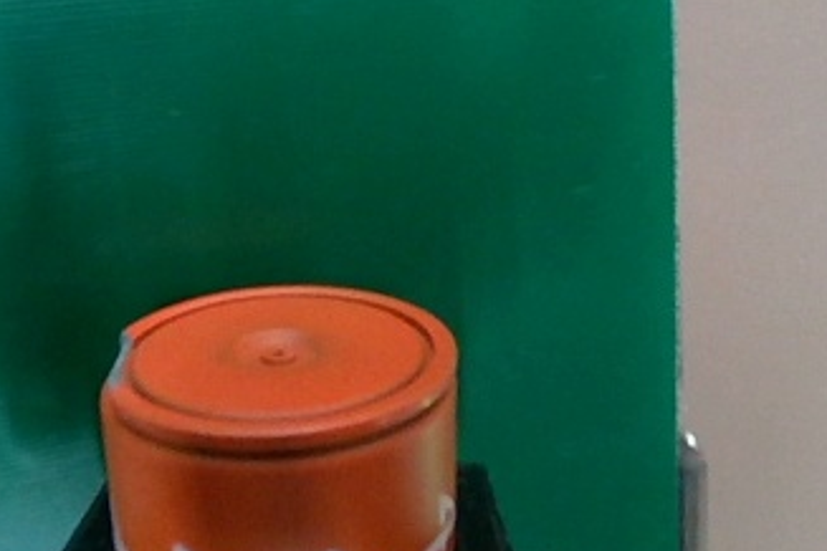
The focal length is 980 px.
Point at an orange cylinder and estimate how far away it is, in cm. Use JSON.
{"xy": [279, 420], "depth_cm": 10.7}
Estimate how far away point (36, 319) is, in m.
0.15
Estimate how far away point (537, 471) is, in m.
0.17
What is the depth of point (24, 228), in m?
0.15
